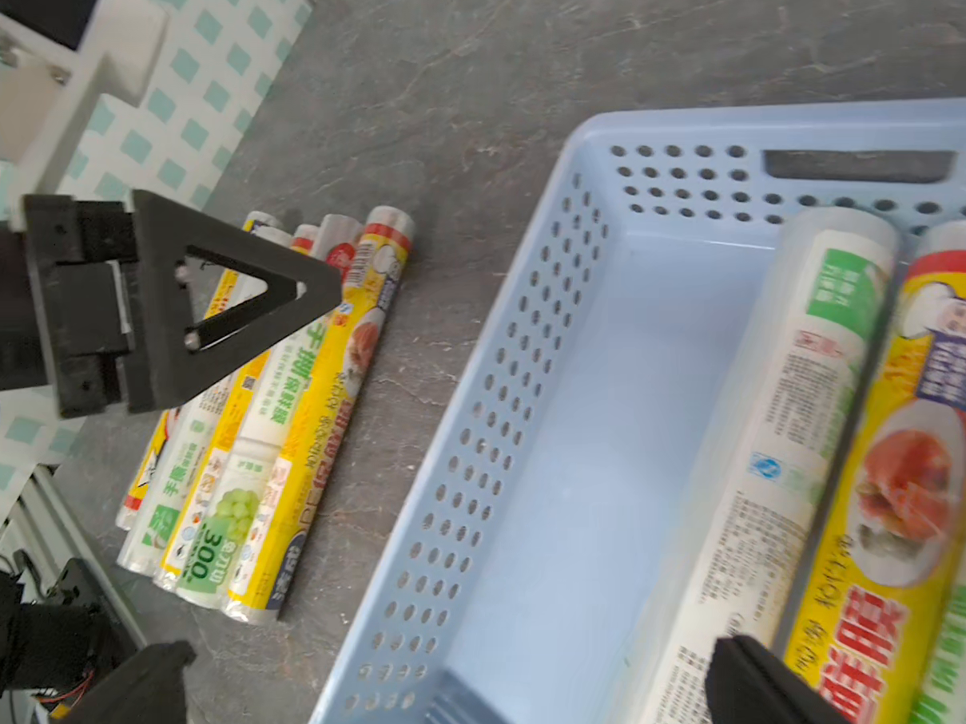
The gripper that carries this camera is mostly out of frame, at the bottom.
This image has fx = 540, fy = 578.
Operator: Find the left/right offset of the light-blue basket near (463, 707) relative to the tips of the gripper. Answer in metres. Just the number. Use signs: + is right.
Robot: +0.010
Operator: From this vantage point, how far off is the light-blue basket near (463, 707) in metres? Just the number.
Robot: 0.299
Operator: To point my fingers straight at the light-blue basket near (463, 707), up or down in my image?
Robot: down
